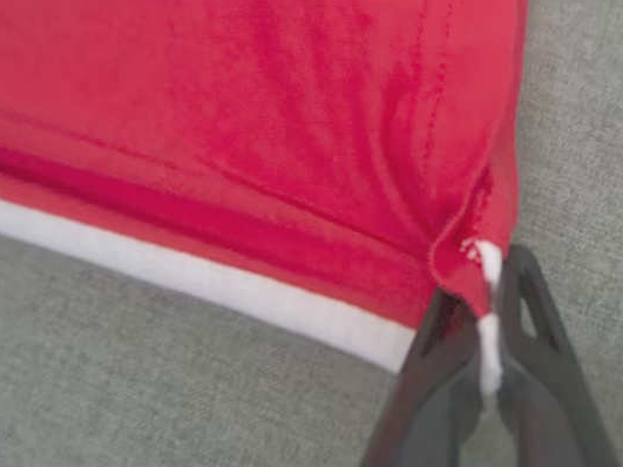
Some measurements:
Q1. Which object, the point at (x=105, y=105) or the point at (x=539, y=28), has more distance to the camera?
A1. the point at (x=105, y=105)

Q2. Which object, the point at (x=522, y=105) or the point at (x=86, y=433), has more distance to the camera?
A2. the point at (x=86, y=433)

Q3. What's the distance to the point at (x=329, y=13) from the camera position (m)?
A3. ~0.119 metres

